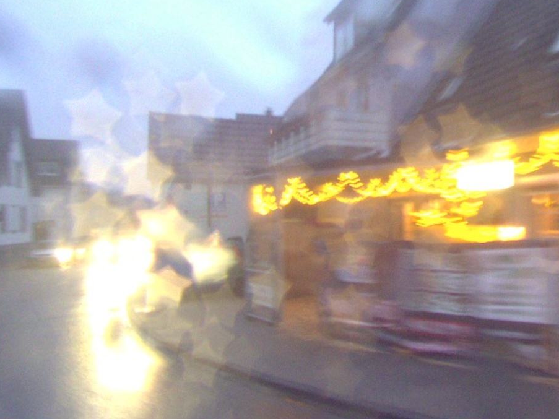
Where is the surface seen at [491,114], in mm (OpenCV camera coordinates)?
(3922, -1721, 11027)

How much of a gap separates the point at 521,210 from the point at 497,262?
148 inches

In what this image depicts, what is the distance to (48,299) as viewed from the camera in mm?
19625

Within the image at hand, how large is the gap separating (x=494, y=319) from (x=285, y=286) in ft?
16.0

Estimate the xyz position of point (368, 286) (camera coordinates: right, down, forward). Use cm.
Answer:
(118, 99, 809)

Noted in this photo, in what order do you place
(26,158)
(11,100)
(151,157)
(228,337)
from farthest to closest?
1. (26,158)
2. (11,100)
3. (151,157)
4. (228,337)

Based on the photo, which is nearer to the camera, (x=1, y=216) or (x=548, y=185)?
(x=548, y=185)

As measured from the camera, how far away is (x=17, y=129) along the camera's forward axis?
4013cm

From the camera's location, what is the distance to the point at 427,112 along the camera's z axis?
14.8 metres

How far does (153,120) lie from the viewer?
909 inches

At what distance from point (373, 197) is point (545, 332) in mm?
9187

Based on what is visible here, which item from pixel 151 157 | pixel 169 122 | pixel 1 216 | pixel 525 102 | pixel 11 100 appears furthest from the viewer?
pixel 11 100

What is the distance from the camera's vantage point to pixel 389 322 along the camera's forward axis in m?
7.76

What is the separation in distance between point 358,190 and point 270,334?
5203 mm

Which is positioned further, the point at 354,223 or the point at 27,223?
the point at 27,223

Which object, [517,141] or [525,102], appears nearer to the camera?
[517,141]

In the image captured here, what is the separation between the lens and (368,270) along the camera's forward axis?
8.13 metres

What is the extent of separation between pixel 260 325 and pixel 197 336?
3.61ft

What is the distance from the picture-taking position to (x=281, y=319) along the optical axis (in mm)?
10706

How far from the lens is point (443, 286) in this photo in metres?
6.96

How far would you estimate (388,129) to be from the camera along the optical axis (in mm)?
15176

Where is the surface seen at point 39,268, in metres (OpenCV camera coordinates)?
(-12.95, 3.21, 37.07)

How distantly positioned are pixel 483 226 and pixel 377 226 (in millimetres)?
7084
